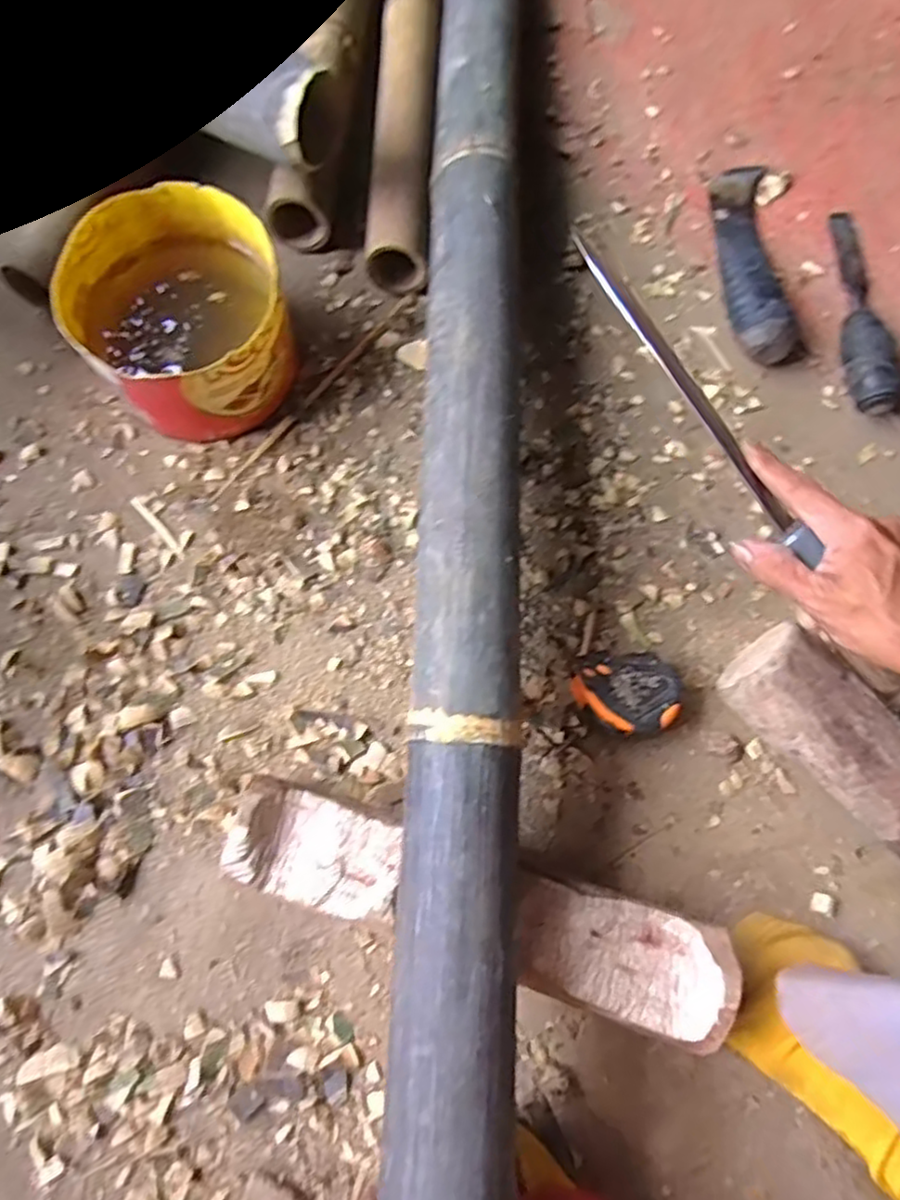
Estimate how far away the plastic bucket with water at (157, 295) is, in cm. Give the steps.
Opposite edges: (172, 181), (172, 439)
Physical size ≈ 19.8 cm
Size in pixels = 439 − 181 = 258 px
Focal length ≈ 690 px
Distance = focal length × physical size / size in pixels = 690 × 19.8 / 258 = 53.0 cm
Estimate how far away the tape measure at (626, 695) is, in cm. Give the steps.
Opposite edges: (570, 692), (682, 692)
Physical size ≈ 8.0 cm
Size in pixels = 682 − 570 = 112 px
Distance = focal length × physical size / size in pixels = 690 × 8.0 / 112 = 49.3 cm
